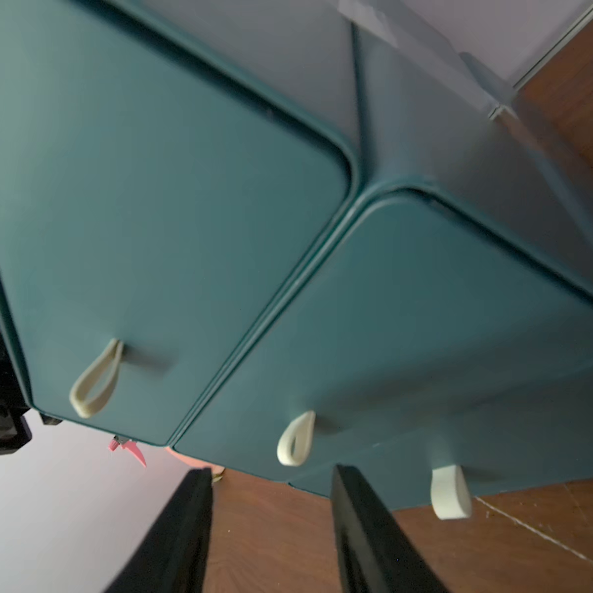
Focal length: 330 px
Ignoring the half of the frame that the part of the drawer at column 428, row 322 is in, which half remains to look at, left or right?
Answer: left
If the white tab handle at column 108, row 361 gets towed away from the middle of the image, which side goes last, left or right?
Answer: right
